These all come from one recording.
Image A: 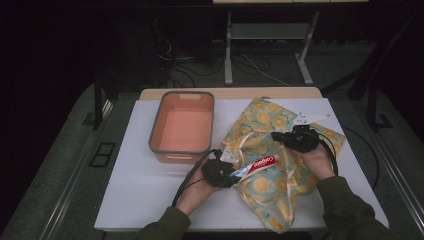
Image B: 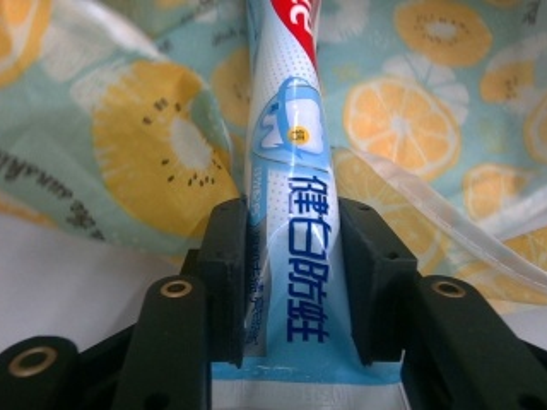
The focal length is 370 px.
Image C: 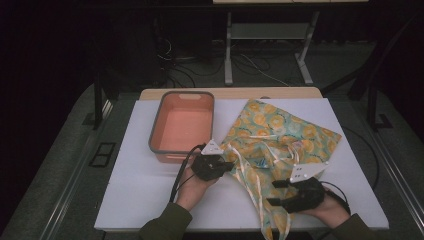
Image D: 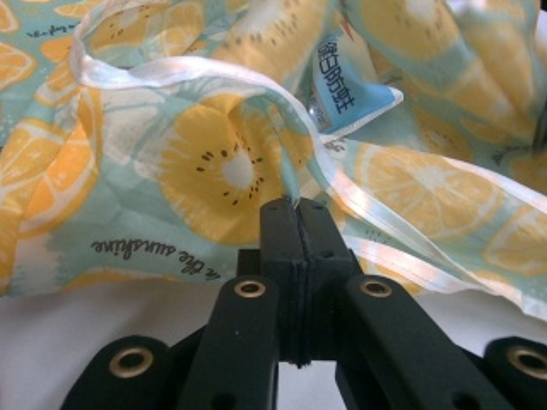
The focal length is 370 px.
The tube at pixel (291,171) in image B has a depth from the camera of 81 millimeters.
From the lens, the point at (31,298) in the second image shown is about 120 millimeters away.
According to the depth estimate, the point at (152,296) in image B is 66 millimeters from the camera.
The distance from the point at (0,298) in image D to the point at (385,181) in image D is 145 millimeters.
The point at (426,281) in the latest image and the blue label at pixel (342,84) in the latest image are 108 millimeters apart.
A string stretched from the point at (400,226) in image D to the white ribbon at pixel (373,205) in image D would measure 12 millimeters.
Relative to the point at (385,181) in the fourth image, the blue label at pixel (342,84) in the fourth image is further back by 53 millimeters.
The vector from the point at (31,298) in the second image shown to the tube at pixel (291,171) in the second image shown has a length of 101 millimeters.
